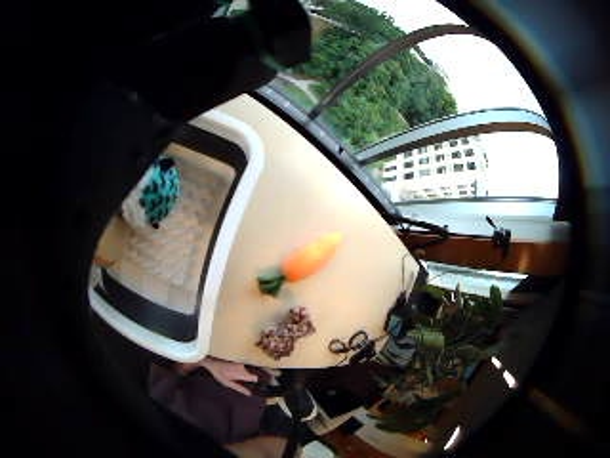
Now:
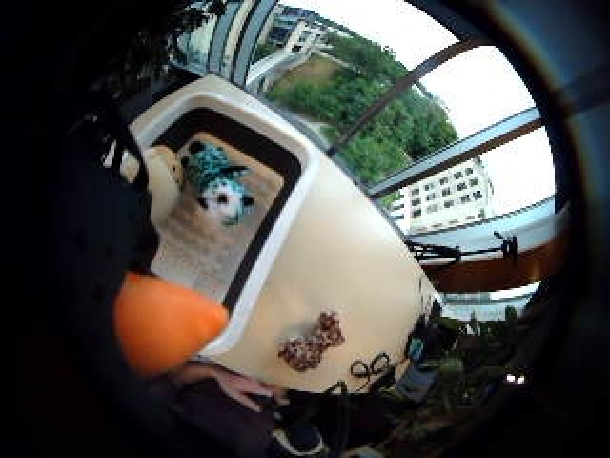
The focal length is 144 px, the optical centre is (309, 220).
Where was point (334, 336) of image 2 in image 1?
[304, 329]
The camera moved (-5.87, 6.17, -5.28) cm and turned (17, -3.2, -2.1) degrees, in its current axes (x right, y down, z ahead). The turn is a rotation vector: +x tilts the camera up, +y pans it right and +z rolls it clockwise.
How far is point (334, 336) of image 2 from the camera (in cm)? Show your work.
Same point in image 1: (304, 329)
Lens distortion: too large to triangulate
Depth by eye ≈ 25.1 cm
